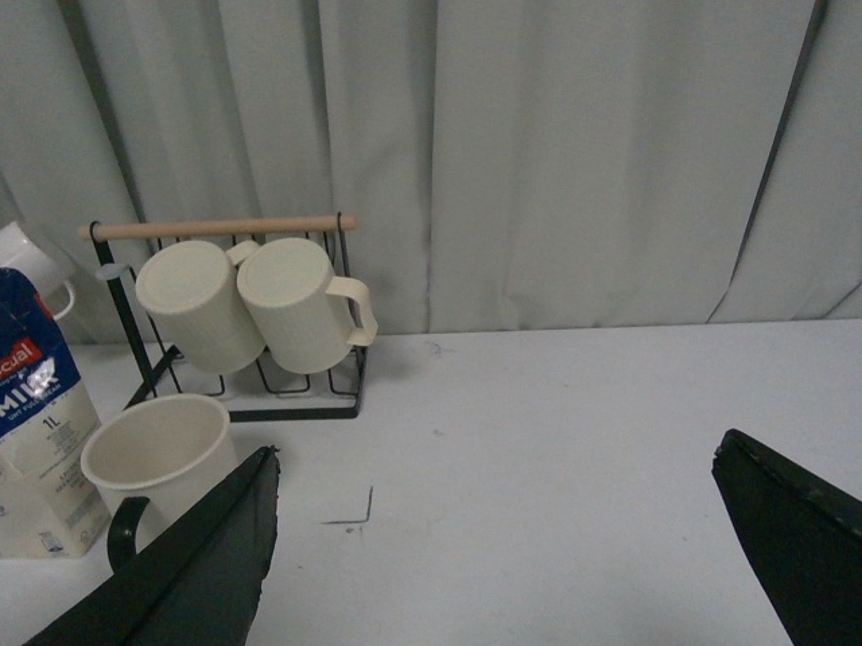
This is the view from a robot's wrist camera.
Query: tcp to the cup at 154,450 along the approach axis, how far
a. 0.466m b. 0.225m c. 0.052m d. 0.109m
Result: b
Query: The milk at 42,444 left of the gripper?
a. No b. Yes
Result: b
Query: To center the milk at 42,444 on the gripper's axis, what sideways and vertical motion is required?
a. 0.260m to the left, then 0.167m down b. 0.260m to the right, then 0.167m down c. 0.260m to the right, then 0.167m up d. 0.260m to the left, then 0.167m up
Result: a
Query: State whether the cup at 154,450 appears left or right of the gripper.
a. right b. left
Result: b
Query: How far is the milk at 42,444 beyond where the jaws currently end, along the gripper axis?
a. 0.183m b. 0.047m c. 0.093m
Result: a
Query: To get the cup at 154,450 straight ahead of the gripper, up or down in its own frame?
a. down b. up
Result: a
